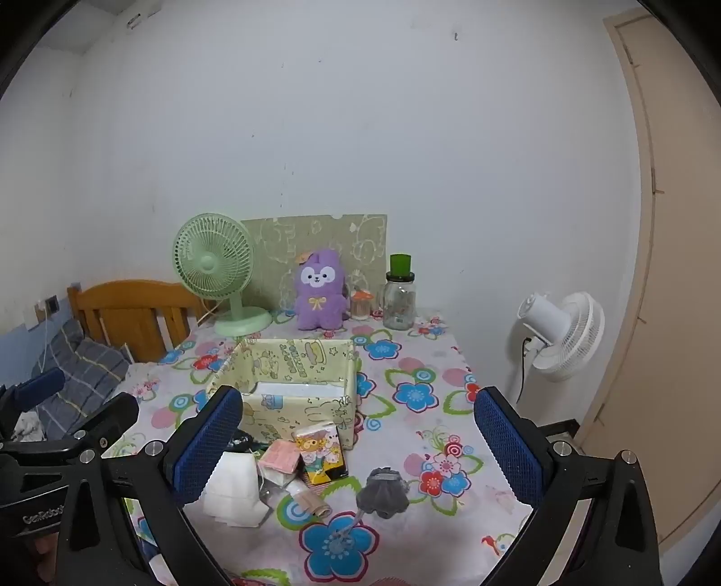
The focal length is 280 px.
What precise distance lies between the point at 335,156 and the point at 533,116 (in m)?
0.652

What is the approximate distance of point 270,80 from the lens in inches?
22.79

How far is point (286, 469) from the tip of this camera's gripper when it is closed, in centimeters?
20.2

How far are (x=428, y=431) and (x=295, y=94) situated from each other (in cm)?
87.0

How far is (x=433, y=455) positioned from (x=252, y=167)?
31.94 inches

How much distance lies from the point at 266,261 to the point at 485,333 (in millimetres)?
731

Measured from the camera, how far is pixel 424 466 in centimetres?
31.5

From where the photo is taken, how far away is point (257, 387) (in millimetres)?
465

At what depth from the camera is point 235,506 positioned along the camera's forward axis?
223 millimetres

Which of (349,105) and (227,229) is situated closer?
(227,229)

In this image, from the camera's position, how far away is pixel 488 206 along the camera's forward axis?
708mm

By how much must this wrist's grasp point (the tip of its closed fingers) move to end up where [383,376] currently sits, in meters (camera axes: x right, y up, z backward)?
(0.046, -0.091, -0.383)

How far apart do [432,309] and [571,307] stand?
0.439 meters

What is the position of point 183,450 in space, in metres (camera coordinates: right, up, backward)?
(-0.052, -0.042, -0.062)

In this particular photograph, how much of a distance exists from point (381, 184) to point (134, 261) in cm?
91.2

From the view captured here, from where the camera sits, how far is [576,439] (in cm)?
96.7

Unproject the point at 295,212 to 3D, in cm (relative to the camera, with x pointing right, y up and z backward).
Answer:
(-17.7, 27.1, -73.4)

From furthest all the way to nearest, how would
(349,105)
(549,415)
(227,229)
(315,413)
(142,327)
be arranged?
(549,415) > (142,327) > (349,105) > (227,229) > (315,413)

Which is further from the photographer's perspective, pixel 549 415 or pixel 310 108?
pixel 549 415

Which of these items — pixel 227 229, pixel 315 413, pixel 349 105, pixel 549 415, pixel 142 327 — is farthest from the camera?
pixel 549 415

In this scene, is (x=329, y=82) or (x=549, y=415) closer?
(x=329, y=82)

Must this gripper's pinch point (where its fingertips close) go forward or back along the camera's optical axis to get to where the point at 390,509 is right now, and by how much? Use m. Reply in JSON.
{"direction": "forward", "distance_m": 0.109}

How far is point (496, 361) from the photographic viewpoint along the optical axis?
88.7 centimetres

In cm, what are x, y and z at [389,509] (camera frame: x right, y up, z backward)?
(3.3, -21.3, -23.8)

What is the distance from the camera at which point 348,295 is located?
771mm

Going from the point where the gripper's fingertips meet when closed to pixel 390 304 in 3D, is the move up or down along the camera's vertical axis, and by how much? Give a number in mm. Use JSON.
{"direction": "up", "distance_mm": 49}

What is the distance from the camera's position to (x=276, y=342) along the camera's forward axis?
1.473 feet
